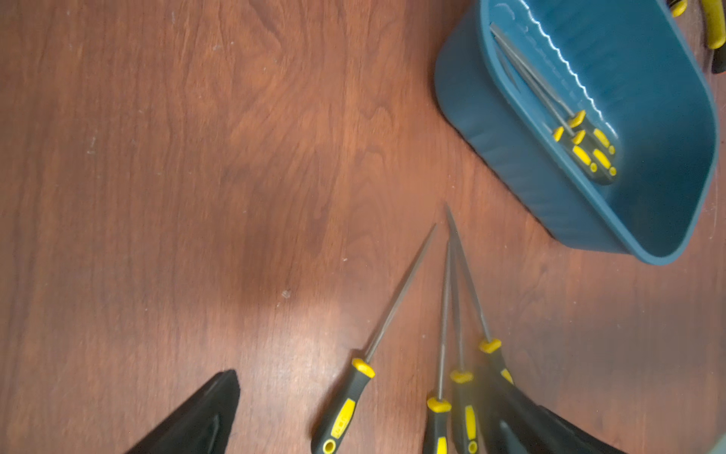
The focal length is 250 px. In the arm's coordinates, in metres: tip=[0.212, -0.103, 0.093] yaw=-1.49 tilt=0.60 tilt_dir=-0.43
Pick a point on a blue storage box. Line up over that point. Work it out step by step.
Blue storage box: pixel (608, 51)
Spot straight below the gripper: (320, 314)
Gap right in the image: about 0.256 m
Gap up in the image: about 0.207 m
Image right, in the arm's axes = (cos(yaw), sin(yaw)) = (cos(-1.49), sin(-1.49)) = (0.081, -0.997)
Image up, in the arm's axes = (-sin(yaw), cos(yaw)) = (0.997, 0.081)
Move = gap right * image right + gap up * image up = 0.256 * (0.081, -0.997) + 0.207 * (0.997, 0.081) = (0.227, -0.238) m
New position = tip + move = (0.212, -0.103) + (0.227, -0.238) = (0.439, -0.341) m
Length of the move = sqrt(0.227^2 + (-0.238)^2) = 0.329 m
Lined up before the move (within 0.02 m)? 0.329 >= 0.02, so no
